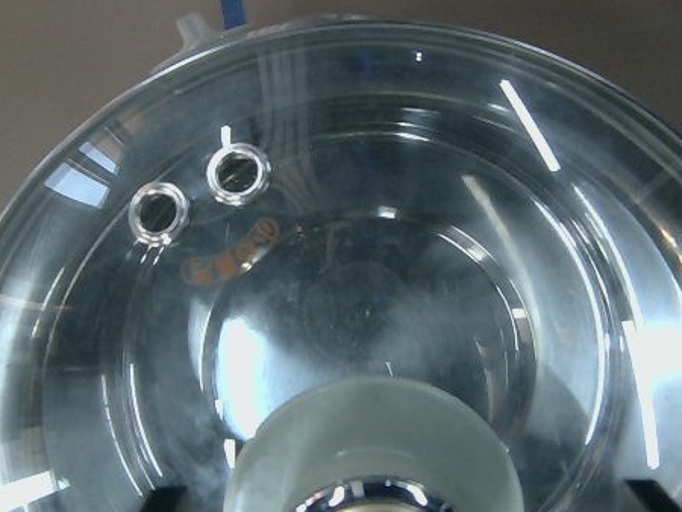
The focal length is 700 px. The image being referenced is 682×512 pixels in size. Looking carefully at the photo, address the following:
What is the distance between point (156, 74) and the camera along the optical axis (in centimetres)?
18.9

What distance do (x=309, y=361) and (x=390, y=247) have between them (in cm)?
4.9

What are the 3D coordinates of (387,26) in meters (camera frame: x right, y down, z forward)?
(0.012, -0.060, 0.182)

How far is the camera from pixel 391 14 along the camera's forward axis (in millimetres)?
305

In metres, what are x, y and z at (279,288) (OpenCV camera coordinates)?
(-0.021, 0.011, 0.239)

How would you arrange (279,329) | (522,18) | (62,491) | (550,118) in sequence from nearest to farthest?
(550,118) → (62,491) → (279,329) → (522,18)

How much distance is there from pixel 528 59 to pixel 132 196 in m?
0.118

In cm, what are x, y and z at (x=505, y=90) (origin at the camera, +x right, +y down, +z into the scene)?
(4.5, -4.5, 18.8)

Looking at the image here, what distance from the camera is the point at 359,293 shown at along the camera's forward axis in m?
0.242

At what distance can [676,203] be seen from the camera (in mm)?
185

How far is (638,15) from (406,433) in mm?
240

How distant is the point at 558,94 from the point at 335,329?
109 mm

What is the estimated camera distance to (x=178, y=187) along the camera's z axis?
21.1 cm

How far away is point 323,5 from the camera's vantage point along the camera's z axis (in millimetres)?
305

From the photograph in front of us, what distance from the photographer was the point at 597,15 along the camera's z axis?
0.995 feet

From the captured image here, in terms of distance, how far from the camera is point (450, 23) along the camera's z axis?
12.01 inches

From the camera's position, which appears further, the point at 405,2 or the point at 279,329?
the point at 405,2

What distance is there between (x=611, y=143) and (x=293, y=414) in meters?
0.109

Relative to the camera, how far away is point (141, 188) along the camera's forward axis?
20.6 centimetres

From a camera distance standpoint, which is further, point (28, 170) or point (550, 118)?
point (28, 170)

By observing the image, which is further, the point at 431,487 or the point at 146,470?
the point at 146,470

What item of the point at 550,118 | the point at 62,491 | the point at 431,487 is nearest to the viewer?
the point at 431,487
